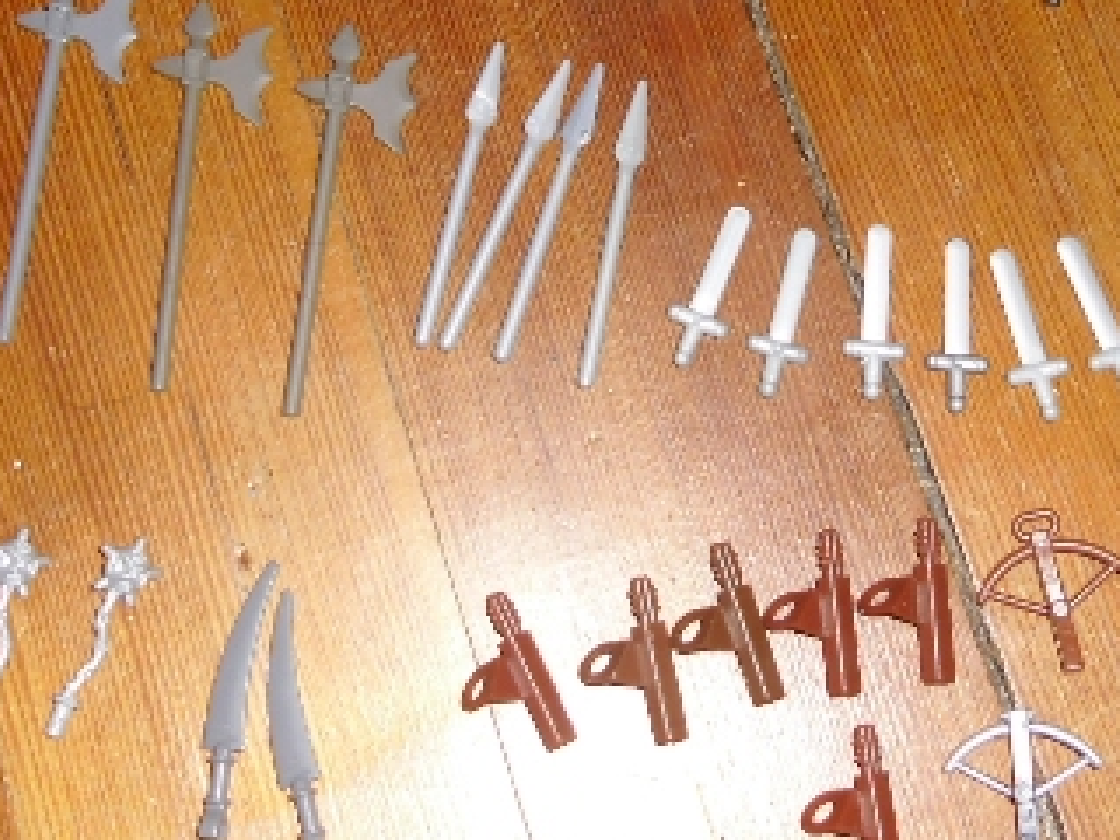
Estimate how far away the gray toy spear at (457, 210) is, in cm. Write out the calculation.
Endpoints: (502, 40), (415, 344)
Physical size ≈ 5.6 cm
Size in pixels = sqrt((502 - 415)^2 + (344 - 40)^2) = 316 px
Focal length ≈ 2180 px
Distance from the camera = focal length * physical size / size in pixels = 2180 * 5.6 / 316 = 38.6 cm
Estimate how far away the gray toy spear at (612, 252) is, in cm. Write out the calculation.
Endpoints: (643, 80), (591, 386)
Physical size ≈ 5.5 cm
Size in pixels = sqrt((643 - 591)^2 + (386 - 80)^2) = 310 px
Distance from the camera = focal length * physical size / size in pixels = 2180 * 5.5 / 310 = 38.7 cm
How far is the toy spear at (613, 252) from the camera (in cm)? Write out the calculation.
Endpoints: (646, 80), (581, 383)
Physical size ≈ 5.5 cm
Size in pixels = sqrt((646 - 581)^2 + (383 - 80)^2) = 310 px
Distance from the camera = focal length * physical size / size in pixels = 2180 * 5.5 / 310 = 38.7 cm
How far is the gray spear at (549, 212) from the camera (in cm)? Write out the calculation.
Endpoints: (602, 64), (495, 358)
Physical size ≈ 5.5 cm
Size in pixels = sqrt((602 - 495)^2 + (358 - 64)^2) = 313 px
Distance from the camera = focal length * physical size / size in pixels = 2180 * 5.5 / 313 = 38.3 cm
